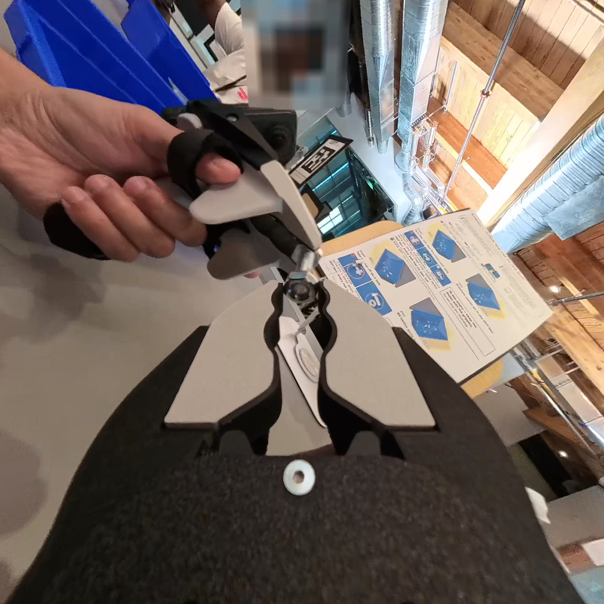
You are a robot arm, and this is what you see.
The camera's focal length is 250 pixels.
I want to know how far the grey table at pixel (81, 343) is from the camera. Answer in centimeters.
About 17.5 cm.
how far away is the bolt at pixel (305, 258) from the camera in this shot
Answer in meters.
Estimated at 0.146 m.
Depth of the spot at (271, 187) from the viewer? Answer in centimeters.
14.0 cm.
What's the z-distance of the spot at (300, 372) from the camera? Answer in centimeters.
Depth: 46.6 cm.
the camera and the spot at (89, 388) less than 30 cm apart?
Yes.
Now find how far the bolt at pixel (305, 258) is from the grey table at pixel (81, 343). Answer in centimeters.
Approximately 16.6 cm.
